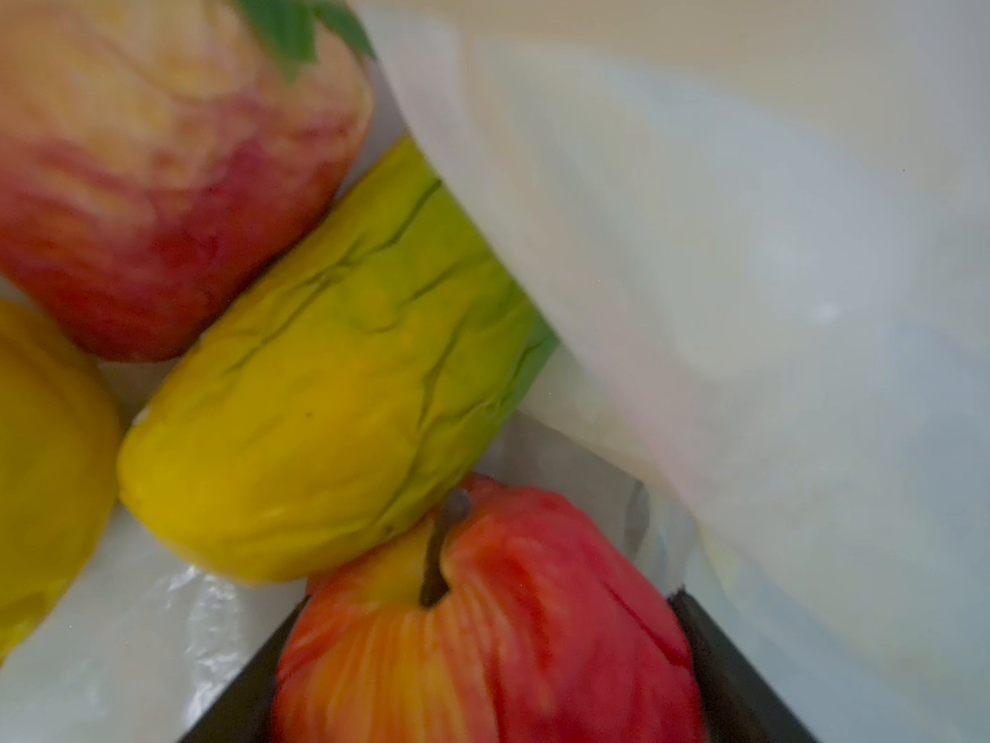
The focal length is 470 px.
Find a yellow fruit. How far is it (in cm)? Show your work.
Location: (341, 399)
Edges: (180, 553), (490, 253)
Apparent size = sqrt((490 - 180)^2 + (553 - 253)^2) = 431 px
Actual size ≈ 6.1 cm
Distance from the camera = focal length * actual size / apparent size = 470 * 6.1 / 431 = 6.7 cm
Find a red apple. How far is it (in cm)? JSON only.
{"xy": [498, 658], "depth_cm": 6.0}
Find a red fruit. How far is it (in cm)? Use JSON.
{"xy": [117, 149], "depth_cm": 5.3}
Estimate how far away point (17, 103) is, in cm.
4.9
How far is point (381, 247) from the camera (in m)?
0.070
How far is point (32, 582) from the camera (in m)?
0.065
